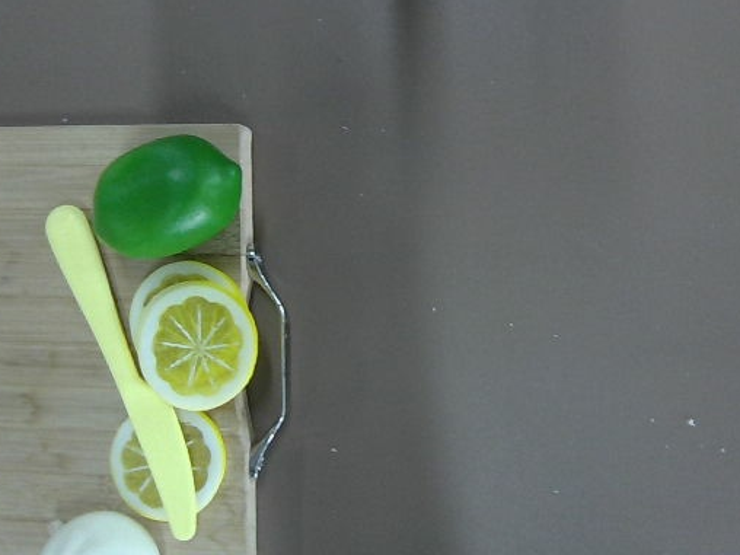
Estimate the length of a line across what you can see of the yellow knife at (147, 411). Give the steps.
True span ≈ 16.9 cm
Endpoints: (60, 206), (196, 525)
Apparent span = √((196 − 60)² + (525 − 206)²) = 347 px
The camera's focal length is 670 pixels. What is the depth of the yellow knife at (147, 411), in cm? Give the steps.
Depth = focal length × true span ÷ apparent span = 670 × 16.9 ÷ 347 = 32.6 cm
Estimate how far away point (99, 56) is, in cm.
35.3
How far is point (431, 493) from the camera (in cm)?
33.8
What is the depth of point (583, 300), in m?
0.331
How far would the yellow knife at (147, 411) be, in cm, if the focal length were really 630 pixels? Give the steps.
Depth = focal length × true span ÷ apparent span = 630 × 16.9 ÷ 347 = 30.7 cm
